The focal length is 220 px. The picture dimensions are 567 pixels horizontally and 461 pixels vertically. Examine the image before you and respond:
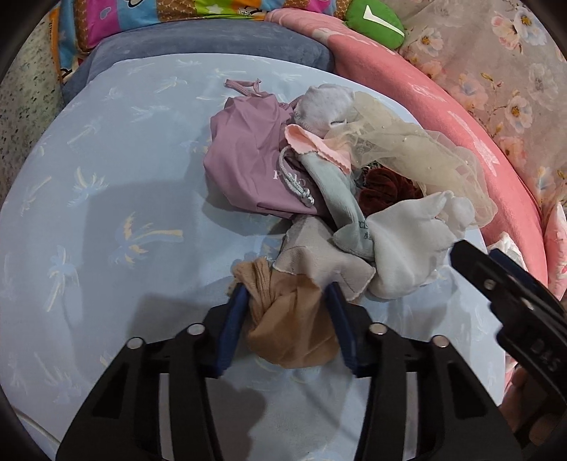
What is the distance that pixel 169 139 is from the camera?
163mm

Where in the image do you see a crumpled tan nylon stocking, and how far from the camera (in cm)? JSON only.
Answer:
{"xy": [294, 333], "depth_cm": 9.8}

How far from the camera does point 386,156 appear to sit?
0.155 metres

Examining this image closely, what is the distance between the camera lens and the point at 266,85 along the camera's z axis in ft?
0.803

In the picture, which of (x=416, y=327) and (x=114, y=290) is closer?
(x=114, y=290)

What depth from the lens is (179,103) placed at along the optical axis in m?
0.190

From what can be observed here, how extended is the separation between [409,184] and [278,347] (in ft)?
0.518

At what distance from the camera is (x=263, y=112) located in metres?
0.124

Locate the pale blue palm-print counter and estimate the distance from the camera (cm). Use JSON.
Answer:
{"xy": [106, 213], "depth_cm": 11.9}

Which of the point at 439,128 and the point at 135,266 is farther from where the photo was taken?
the point at 439,128

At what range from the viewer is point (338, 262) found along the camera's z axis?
0.402 feet

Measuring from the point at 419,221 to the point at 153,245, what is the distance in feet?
0.589

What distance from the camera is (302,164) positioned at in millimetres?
139

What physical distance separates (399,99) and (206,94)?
18.79 inches

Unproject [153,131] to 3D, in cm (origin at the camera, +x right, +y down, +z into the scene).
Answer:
(-12.9, -9.6, 16.4)

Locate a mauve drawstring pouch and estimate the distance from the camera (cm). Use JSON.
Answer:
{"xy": [245, 163], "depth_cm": 11.1}

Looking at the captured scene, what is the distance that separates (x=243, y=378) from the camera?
0.101m

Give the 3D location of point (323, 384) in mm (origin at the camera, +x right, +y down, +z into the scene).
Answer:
(22, 95, 110)

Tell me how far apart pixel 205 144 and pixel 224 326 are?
0.503ft

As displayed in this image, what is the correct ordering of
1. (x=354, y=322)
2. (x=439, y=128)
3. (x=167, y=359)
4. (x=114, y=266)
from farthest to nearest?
(x=439, y=128), (x=114, y=266), (x=354, y=322), (x=167, y=359)
